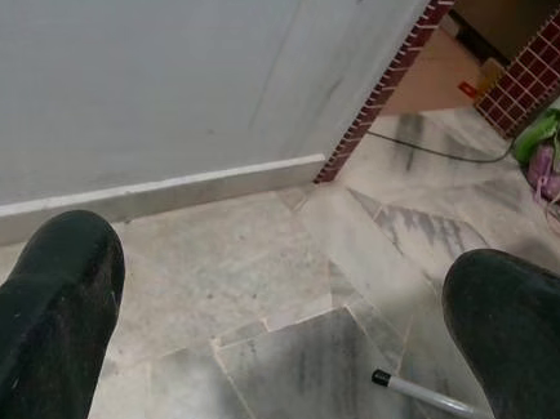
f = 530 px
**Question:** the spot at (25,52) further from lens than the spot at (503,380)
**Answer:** yes

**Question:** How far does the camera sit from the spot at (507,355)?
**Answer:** 8.3 centimetres

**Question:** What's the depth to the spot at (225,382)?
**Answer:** 87.4 centimetres

